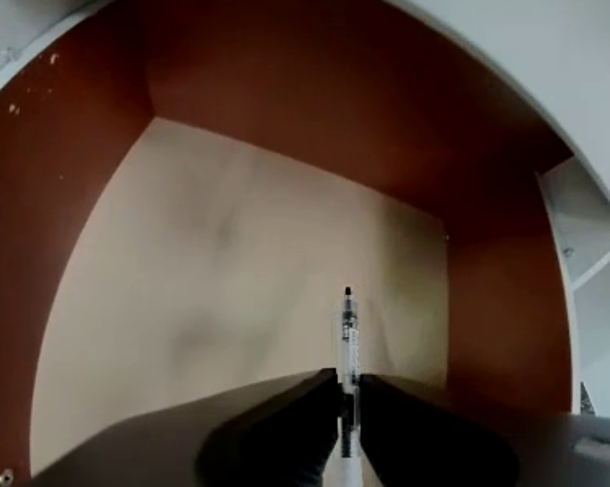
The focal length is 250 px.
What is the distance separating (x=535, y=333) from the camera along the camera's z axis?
0.354ft

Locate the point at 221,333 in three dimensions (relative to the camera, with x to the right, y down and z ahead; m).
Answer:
(-0.048, 0.049, 0.132)

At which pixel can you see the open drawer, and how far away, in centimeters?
[232, 266], 14.7 centimeters

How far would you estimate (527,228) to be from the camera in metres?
0.133

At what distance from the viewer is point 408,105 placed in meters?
0.127

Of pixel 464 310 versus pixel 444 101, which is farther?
pixel 464 310

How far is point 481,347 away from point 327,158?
0.186m

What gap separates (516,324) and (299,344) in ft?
0.477

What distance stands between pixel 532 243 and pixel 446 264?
8.2cm

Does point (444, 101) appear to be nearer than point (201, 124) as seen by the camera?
Yes

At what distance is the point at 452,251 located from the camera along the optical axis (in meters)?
0.202

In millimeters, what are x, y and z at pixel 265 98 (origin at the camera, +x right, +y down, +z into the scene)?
(-27, -90, 143)

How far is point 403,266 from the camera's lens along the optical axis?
18.5 centimetres

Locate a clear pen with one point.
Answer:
[348,328]

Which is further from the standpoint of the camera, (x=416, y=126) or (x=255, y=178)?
(x=255, y=178)

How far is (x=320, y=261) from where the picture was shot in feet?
0.539

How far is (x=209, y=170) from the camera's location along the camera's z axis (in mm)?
165

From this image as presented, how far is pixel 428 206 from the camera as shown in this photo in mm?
209

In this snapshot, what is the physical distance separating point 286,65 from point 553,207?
0.198 metres
